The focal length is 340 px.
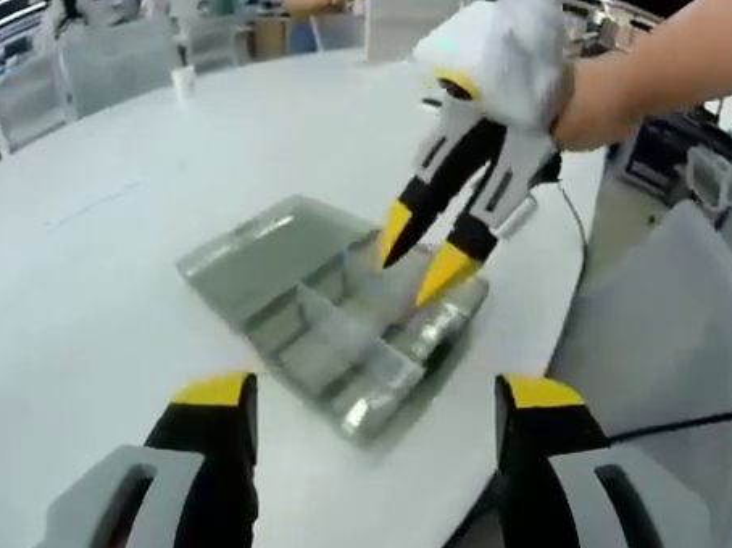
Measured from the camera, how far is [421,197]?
215 millimetres

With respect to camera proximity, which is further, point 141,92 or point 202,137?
point 141,92

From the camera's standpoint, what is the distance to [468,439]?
226 millimetres

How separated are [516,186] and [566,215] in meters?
0.340

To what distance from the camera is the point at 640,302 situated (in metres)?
0.241

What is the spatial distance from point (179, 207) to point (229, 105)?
1.409 ft

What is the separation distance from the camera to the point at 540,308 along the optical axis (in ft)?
1.039

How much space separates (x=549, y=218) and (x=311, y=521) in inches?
17.92

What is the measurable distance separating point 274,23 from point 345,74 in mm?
3249

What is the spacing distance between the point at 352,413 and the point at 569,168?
23.85 inches

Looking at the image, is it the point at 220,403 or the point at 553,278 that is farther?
the point at 553,278

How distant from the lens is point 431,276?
0.215m

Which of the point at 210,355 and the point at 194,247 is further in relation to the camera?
the point at 194,247

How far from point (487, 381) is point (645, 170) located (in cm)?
283.4

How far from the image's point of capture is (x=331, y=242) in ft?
1.049

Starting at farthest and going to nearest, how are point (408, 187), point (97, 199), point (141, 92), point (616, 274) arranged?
point (141, 92) → point (97, 199) → point (616, 274) → point (408, 187)

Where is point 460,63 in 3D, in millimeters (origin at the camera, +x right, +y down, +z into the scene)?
(45, -98, 135)

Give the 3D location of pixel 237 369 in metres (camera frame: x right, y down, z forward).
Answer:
(-0.102, 0.079, 0.255)

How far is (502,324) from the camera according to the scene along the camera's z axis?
302 millimetres

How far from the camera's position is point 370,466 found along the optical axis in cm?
21.0

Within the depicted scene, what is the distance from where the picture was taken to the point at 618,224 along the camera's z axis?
5.515 feet

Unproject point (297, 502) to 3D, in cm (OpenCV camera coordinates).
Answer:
(-4.5, 15.3, 18.8)

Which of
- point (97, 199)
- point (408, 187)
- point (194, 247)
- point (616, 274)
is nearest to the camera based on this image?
point (408, 187)
